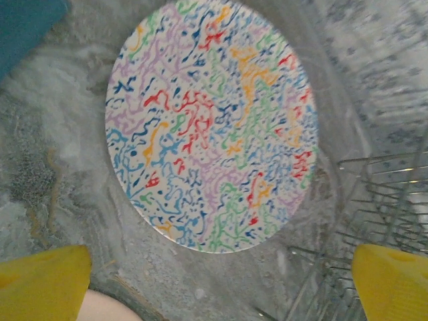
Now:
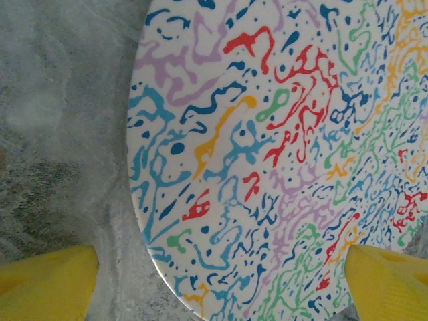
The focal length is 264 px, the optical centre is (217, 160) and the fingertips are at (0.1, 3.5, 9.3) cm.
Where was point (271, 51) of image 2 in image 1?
[167, 99]
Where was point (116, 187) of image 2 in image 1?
[110, 178]
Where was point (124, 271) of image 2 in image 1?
[124, 222]
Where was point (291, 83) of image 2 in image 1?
[184, 110]
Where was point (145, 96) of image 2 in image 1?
[112, 133]
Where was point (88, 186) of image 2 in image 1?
[97, 180]
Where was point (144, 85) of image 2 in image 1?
[111, 128]
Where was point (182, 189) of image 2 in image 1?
[141, 172]
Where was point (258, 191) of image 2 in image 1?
[184, 168]
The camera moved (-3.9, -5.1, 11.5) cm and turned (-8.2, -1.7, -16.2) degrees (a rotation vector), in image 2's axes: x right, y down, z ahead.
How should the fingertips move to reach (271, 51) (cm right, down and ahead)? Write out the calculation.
In image 1: (167, 99)
Lens distortion: small
With the camera's turn undone = (167, 99) rotated by (8.2, 1.7, 16.2) degrees = (198, 47)
Parallax in x = 198 - 271 = -73 px
Pixels from centre = 198 - 217 = -19 px
Depth = (focal length * move right - pixels from centre * move ahead) / parallax = (264 * (-3.9) - (-19) * 11.5) / (-73) = (-1029.6 - (-218.5)) / (-73) = -811.1 / (-73) = 11.1 cm
Right of the camera = (x - centre x) * depth / focal length = (271 - 217) * 11.1 / 264 = 2.3 cm
Down from the camera = (y - centre y) * depth / focal length = (51 - 160) * 11.1 / 264 = -4.6 cm
From the fingertips = (right, down, depth) - fingertips = (2.3, -4.6, 11.1) - (0.1, 3.5, 9.3) = (2.2, -8.1, 1.8) cm
Would the fingertips close on that exact spot? no
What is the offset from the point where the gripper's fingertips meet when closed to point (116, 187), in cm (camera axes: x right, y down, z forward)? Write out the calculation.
In image 1: (110, 178)
Lens distortion: small
With the camera's turn undone = (110, 178) rotated by (8.2, 1.7, 16.2) degrees = (123, 111)
Parallax in y = 111 - 187 = -76 px
Pixels from centre = 111 - 160 = -49 px
Depth = (focal length * move down - pixels from centre * move ahead) / parallax = (264 * (-5.1) - (-49) * 11.5) / (-76) = (-1346.4 - (-563.5)) / (-76) = -782.9 / (-76) = 10.3 cm
Right of the camera = (x - centre x) * depth / focal length = (116 - 217) * 10.3 / 264 = -3.9 cm
Down from the camera = (y - centre y) * depth / focal length = (187 - 160) * 10.3 / 264 = 1.1 cm
From the fingertips = (right, down, depth) - fingertips = (-3.9, 1.1, 10.3) - (0.1, 3.5, 9.3) = (-4.0, -2.4, 1.0) cm
Would the fingertips close on that exact spot? no
